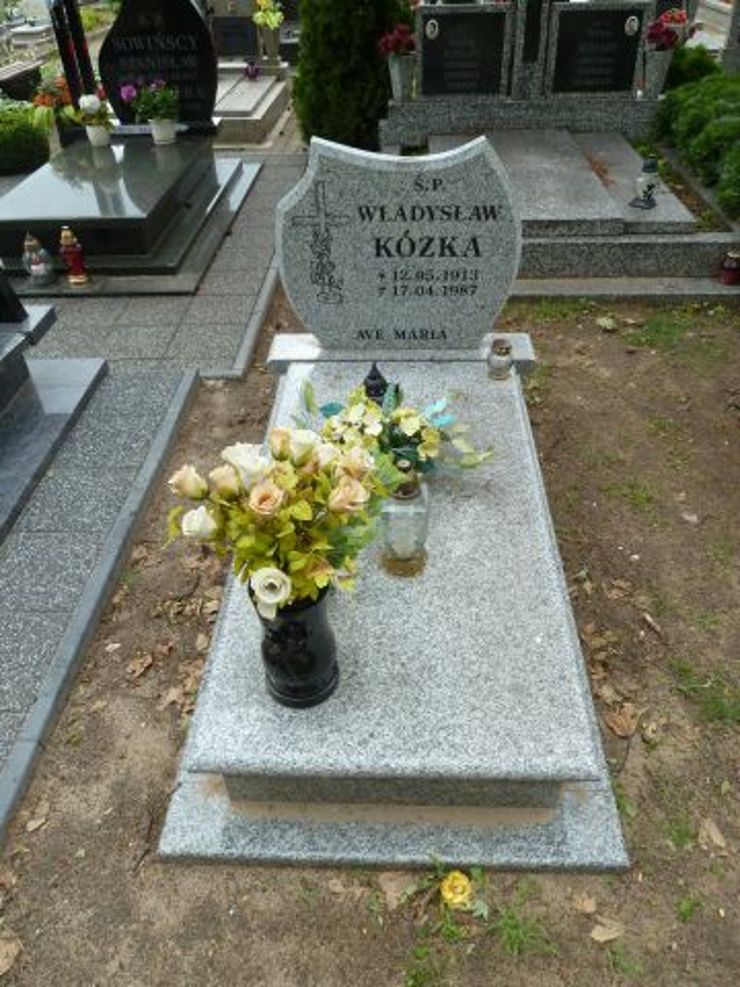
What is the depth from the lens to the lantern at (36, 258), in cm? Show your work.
Edge pixels: (24, 236), (50, 283)
Actual size across the view ≈ 25.1 cm
Apparent size = √((50 - 24)² + (283 - 236)²) = 54 px
Focal length ≈ 710 px
Depth = focal length · actual size / apparent size = 710 · 25.1 / 54 = 330.0 cm
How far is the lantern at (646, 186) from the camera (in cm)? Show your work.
Edge pixels: (655, 156), (641, 210)
Actual size across the view ≈ 24.5 cm
Apparent size = √((655 - 641)² + (210 - 156)²) = 56 px
Depth = focal length · actual size / apparent size = 710 · 24.5 / 56 = 310.6 cm
